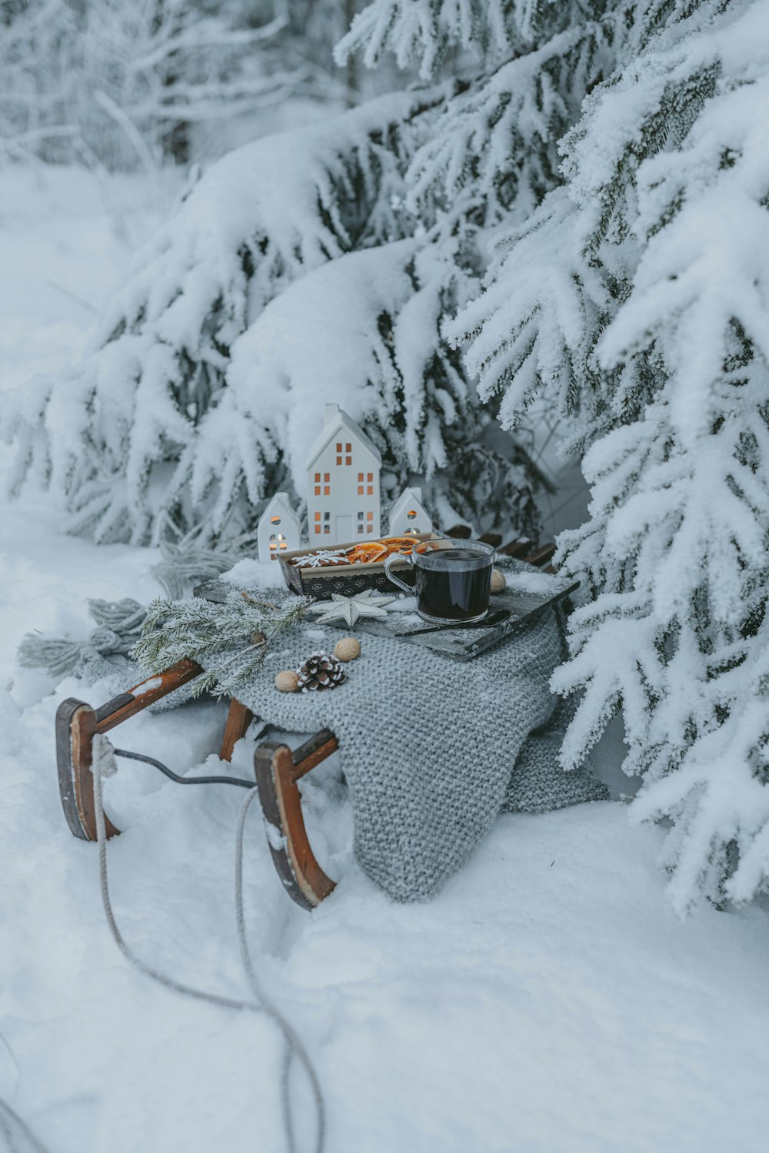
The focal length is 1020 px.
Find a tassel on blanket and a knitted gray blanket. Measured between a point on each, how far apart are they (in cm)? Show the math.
Tassel on blanket: pixel (91, 646), depth ≈ 128.9 cm
Knitted gray blanket: pixel (431, 744), depth ≈ 100.8 cm
Gap across the image ≈ 42.3 cm
Depth gap = 128.9 − 100.8 = 28.1 cm
Distance = √(gap across the image² + depth gap²) = √(42.3² + 28.1²) = 50.8 cm
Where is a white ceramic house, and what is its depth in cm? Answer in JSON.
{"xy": [341, 482], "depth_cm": 125.1}
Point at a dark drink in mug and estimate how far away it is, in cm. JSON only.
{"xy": [450, 580], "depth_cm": 109.8}
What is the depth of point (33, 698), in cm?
127.4
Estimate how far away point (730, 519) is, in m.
0.85
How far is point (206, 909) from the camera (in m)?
0.96
